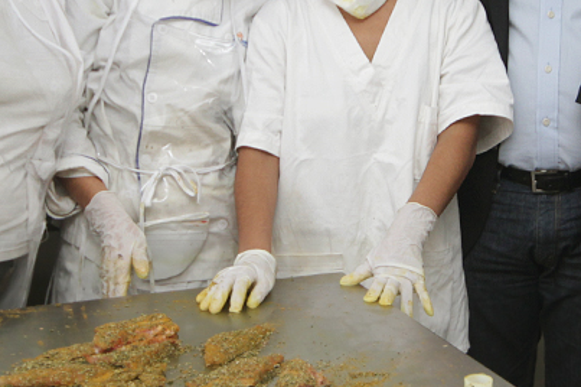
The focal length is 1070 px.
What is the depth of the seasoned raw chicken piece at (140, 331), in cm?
169.2
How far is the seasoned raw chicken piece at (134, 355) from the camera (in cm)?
162.6
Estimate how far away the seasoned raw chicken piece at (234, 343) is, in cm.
166.5
